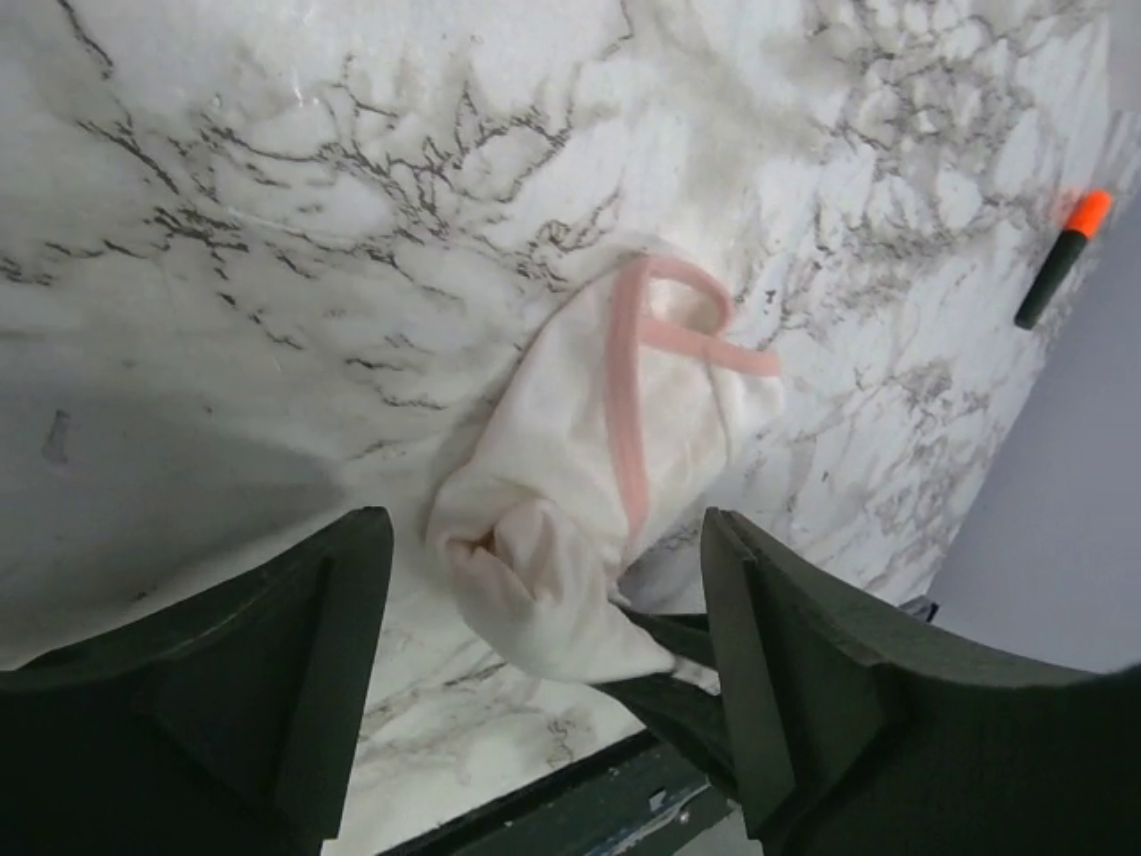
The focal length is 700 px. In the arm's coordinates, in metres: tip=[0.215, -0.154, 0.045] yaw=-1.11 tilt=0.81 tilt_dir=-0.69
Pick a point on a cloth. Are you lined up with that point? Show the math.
Cloth: at (628, 405)
Spot straight below the gripper: (443, 453)
Gap right in the image ~ 0.050 m
Gap up in the image ~ 0.000 m
Image right, in the arm's axes = (cos(yaw), sin(yaw)) = (cos(-1.11), sin(-1.11)) = (0.445, -0.896)
Image up, in the arm's axes = (-sin(yaw), cos(yaw)) = (0.896, 0.445)
Move = gap right * image right + gap up * image up = 0.050 * (0.445, -0.896) + 0.000 * (0.896, 0.445) = (0.022, -0.045) m
New position = tip + move = (0.215, -0.154) + (0.022, -0.045) = (0.237, -0.199) m
Length of the move = sqrt(0.022**2 + (-0.045)**2) = 0.050 m
Lined up (within 0.02 m)? 0.050 >= 0.02, so no
